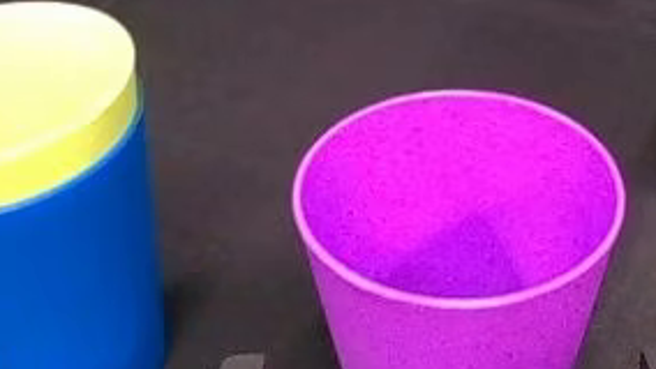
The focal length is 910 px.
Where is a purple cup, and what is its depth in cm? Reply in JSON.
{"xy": [456, 213], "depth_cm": 21.8}
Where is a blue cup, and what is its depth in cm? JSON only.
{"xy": [45, 282], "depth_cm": 19.0}
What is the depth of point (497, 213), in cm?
21.5
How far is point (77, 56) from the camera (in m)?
0.22
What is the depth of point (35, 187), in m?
0.18
